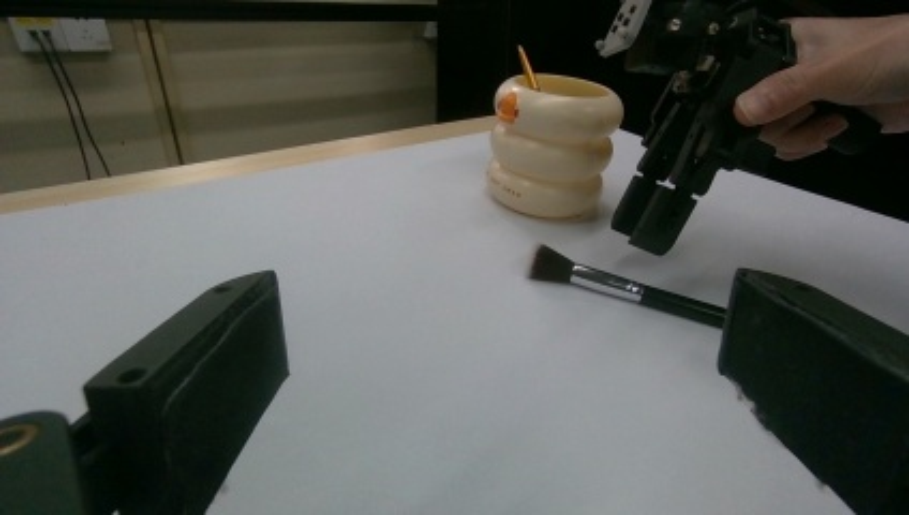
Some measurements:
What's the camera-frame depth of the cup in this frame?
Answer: 35.1 cm
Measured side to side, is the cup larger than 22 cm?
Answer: no
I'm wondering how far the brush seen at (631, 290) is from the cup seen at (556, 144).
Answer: 12.5 cm
